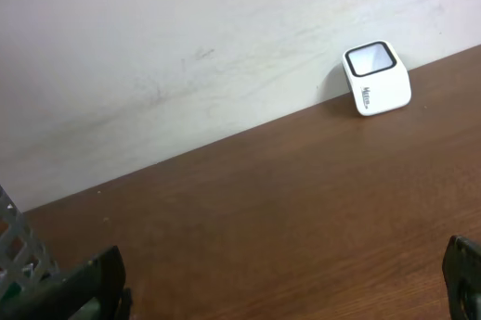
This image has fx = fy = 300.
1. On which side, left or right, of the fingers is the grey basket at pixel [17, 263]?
Left.
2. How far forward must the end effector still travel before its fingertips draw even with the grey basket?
Around 121 millimeters.
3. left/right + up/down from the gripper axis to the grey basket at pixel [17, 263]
Left 227 millimeters / down 129 millimeters.
